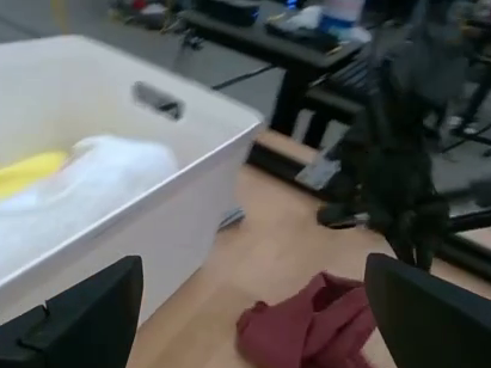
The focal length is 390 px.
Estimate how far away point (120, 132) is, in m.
0.534
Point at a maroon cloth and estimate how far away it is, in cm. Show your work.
Location: (304, 335)
Edge pixels: (238, 345), (369, 335)
Span in the image = √((369 − 238)² + (345 − 335)²) = 131 px
Physical span ≈ 15.1 cm
Depth = focal length × physical span ÷ span in the image = 390 × 15.1 ÷ 131 = 45.0 cm
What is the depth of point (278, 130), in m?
1.106
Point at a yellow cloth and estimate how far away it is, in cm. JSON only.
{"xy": [6, 182], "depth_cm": 48.3}
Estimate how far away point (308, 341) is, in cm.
42.5
